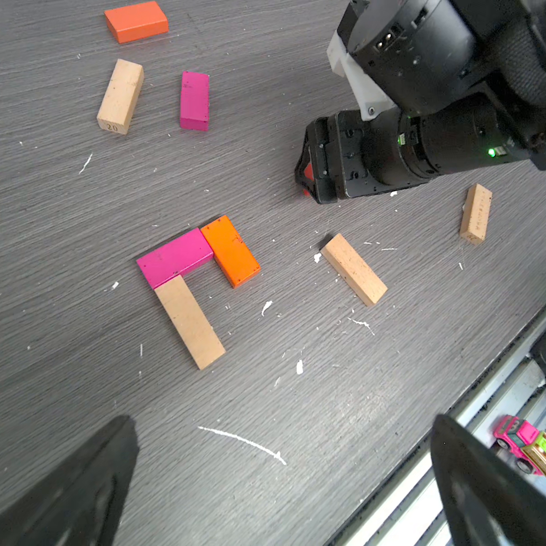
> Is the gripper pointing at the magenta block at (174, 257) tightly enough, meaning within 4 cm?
No.
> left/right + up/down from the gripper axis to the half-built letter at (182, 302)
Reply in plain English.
In the tool frame, pointing the fingers straight at the half-built letter at (182, 302) calls for a shift of 7.9 cm to the left and 5.7 cm down.
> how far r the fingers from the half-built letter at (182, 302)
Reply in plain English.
Distance from the fingertips to the half-built letter at (182, 302): 18.3 cm.
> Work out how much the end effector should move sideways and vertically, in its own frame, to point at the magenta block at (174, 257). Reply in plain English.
The in-plane displacement from the gripper axis to the magenta block at (174, 257) amounts to 8.9 cm to the left and 3.0 cm down.
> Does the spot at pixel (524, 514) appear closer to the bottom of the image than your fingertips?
Yes.
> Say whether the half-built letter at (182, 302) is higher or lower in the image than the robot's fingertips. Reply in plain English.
In the image, the half-built letter at (182, 302) appears higher than the robot's fingertips.
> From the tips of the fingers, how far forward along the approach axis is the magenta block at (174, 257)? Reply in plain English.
Along the gripper's pointing direction, the magenta block at (174, 257) lies ahead of the fingertips by 17.9 cm.
